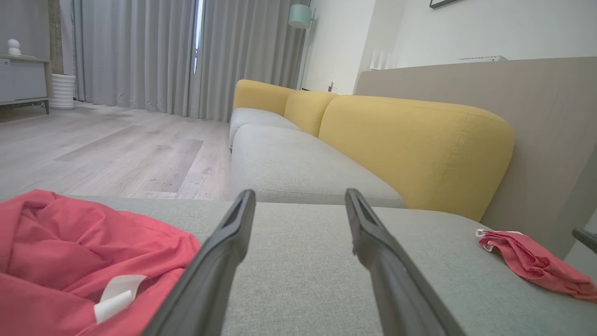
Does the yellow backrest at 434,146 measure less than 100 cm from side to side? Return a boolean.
True
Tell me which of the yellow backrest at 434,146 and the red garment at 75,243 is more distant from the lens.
yellow backrest
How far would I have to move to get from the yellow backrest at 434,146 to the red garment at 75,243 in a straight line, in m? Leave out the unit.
0.885
